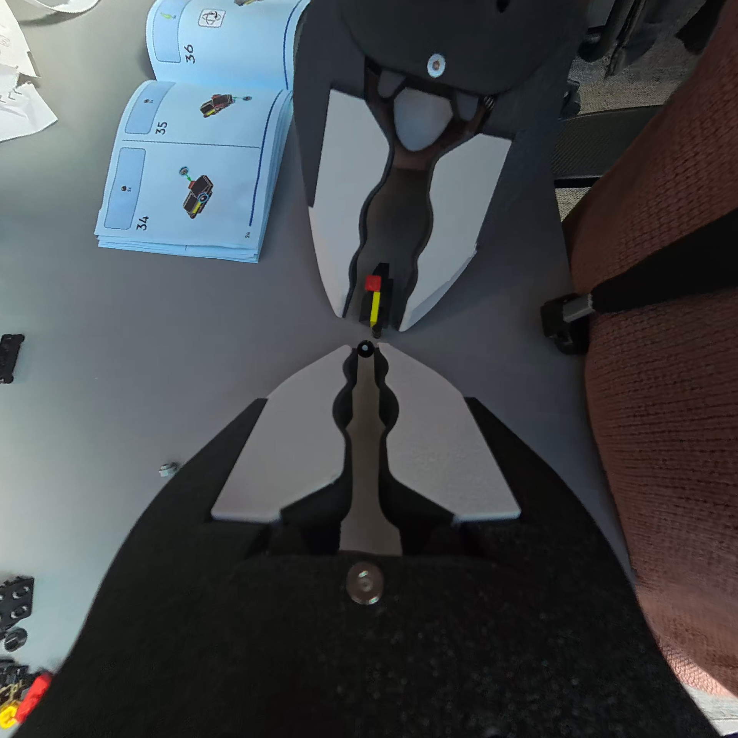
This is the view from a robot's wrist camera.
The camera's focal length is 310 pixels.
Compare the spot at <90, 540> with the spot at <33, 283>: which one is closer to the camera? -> The spot at <90, 540>.
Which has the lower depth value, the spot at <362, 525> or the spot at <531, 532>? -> The spot at <531, 532>.
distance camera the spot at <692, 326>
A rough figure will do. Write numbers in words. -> Eleven centimetres.
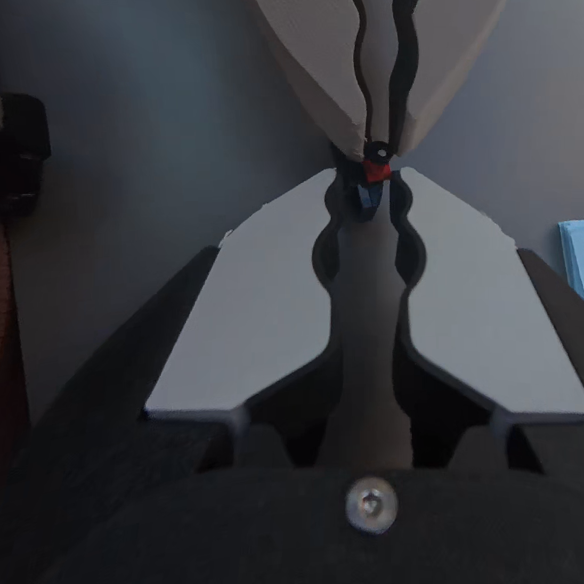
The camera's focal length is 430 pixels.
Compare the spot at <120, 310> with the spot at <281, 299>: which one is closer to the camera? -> The spot at <281, 299>.
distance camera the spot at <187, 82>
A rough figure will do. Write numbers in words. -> Fifteen centimetres.
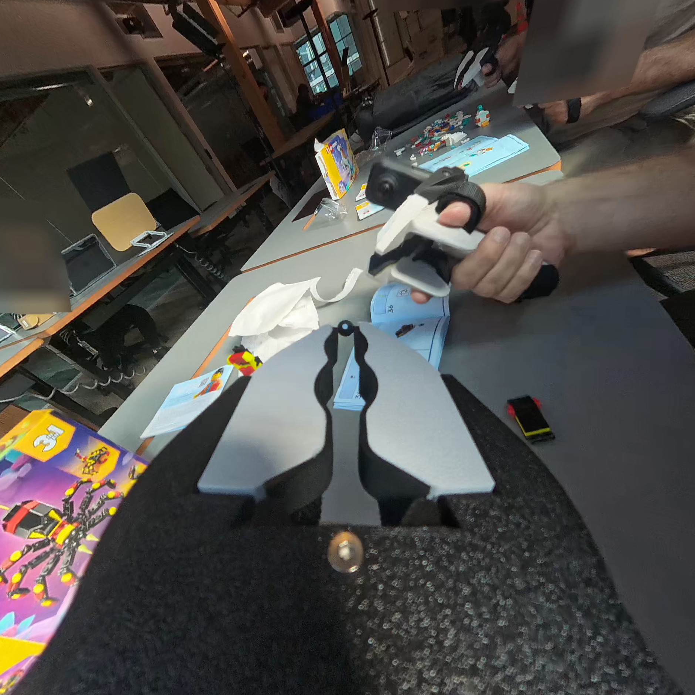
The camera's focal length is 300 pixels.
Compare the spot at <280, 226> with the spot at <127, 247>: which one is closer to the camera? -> The spot at <280, 226>.
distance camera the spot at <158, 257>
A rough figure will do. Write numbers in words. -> One hundred ninety centimetres.
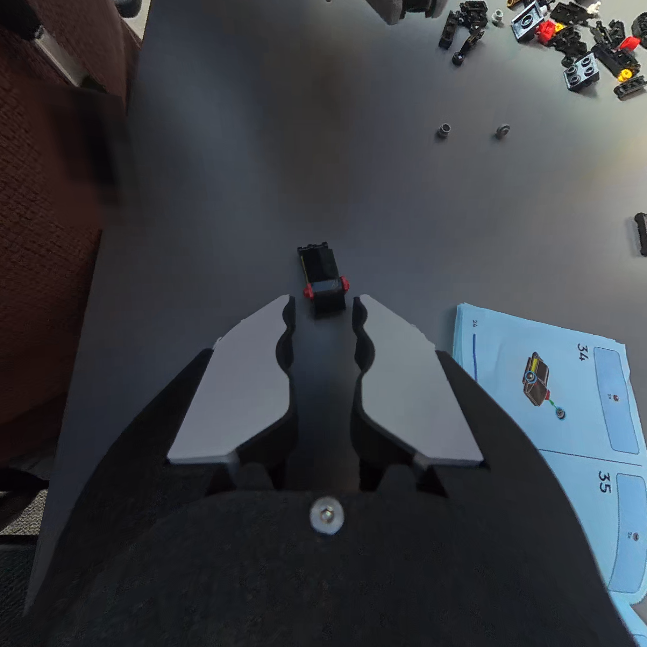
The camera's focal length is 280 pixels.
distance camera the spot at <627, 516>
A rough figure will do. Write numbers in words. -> Thirteen centimetres.
